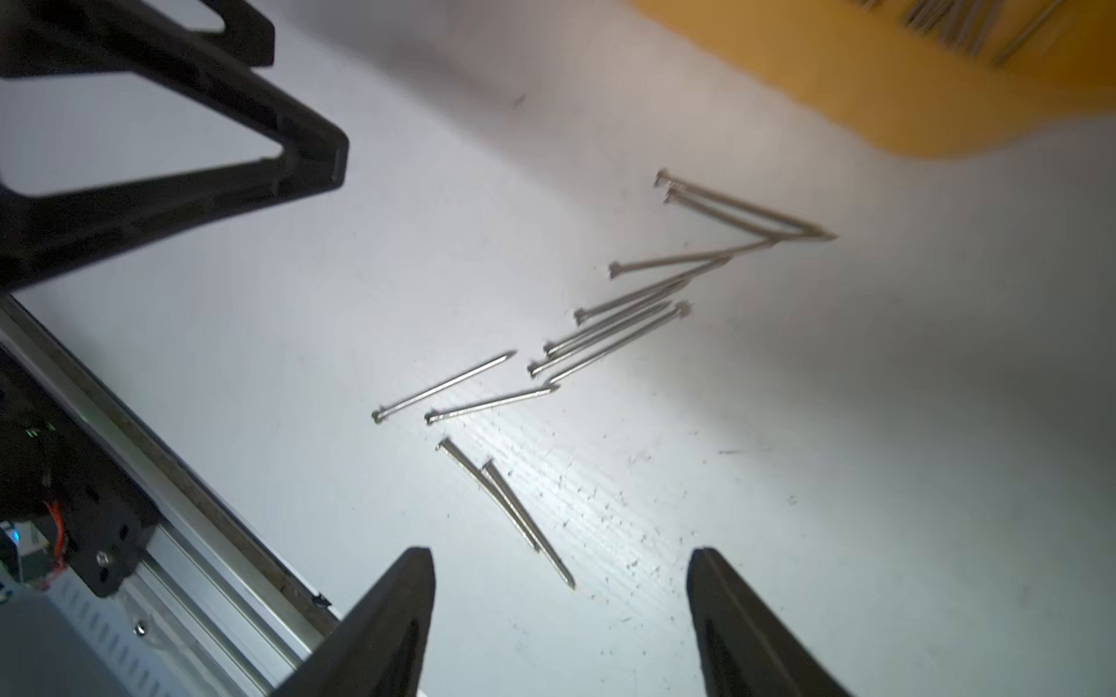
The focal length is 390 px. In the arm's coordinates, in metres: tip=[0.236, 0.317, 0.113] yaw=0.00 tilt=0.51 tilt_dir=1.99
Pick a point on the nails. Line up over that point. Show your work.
Nails: at (602, 335)
Going straight down, the gripper lands at: (606, 454)
Error right in the image ≈ -0.002 m
Error up in the image ≈ 0.055 m
Image right, in the arm's axes = (cos(yaw), sin(yaw)) = (cos(0.00), sin(0.00)) = (1.000, 0.000)
Image up, in the arm's axes = (-sin(yaw), cos(yaw)) = (0.000, 1.000)
Move = error right × image right + error up × image up = -0.002 × (1.000, 0.000) + 0.055 × (0.000, 1.000) = (-0.002, 0.055) m
Target = tip + move = (0.236, 0.317) + (-0.002, 0.055) = (0.234, 0.372) m
Length of the move = √((-0.002)² + 0.055²) = 0.055 m
Lined up before the move (within 0.02 m)? 0.055 ≥ 0.02, so no
